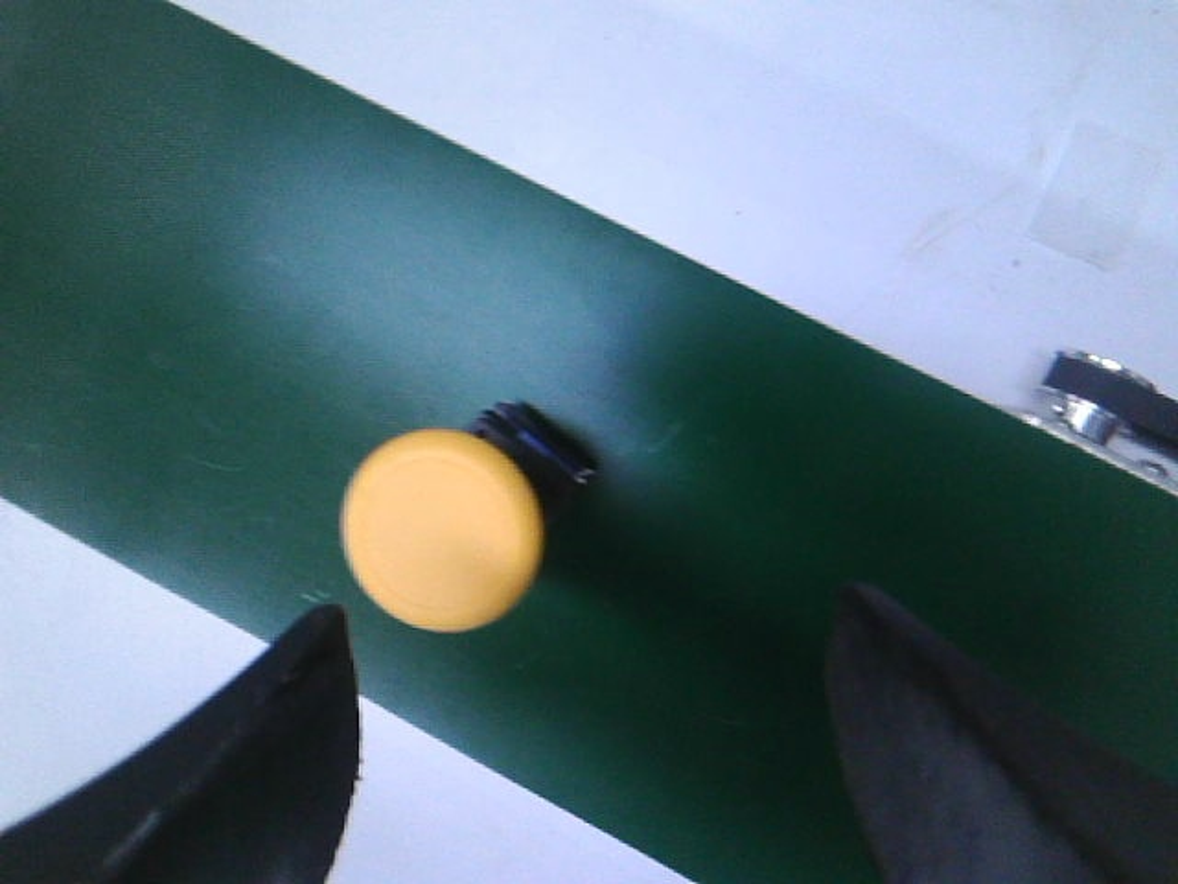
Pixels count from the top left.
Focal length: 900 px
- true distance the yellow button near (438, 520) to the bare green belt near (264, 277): 0.118 m
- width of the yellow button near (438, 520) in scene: 0.037 m
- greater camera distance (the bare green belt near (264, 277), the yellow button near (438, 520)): The bare green belt
